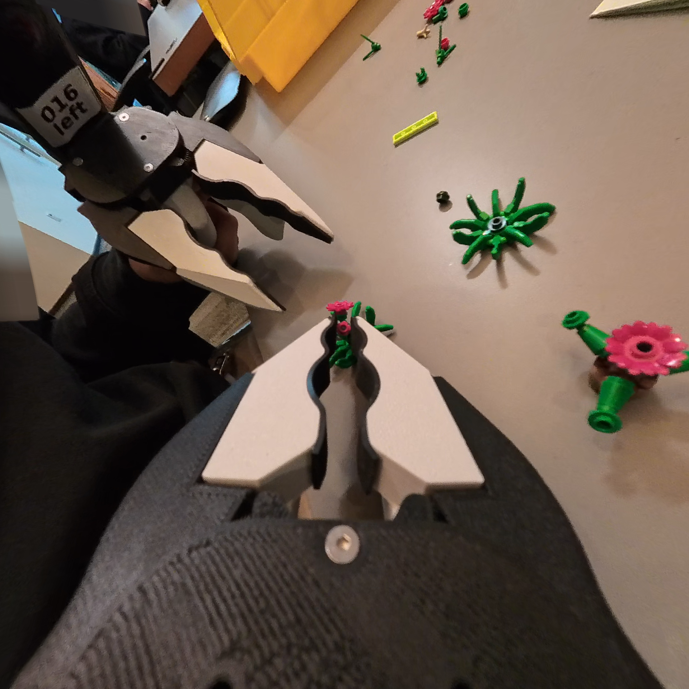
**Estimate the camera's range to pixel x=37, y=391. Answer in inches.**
6.4 in.

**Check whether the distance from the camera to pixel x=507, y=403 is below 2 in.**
No.

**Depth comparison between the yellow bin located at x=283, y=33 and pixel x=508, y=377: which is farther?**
The yellow bin located at x=283, y=33.

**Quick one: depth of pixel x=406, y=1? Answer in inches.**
10.6 in.

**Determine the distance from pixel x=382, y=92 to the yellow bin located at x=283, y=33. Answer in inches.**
7.0 in.

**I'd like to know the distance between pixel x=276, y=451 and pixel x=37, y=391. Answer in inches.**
7.2 in.

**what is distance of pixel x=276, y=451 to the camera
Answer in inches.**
2.7 in.

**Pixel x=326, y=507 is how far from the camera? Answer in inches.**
5.9 in.

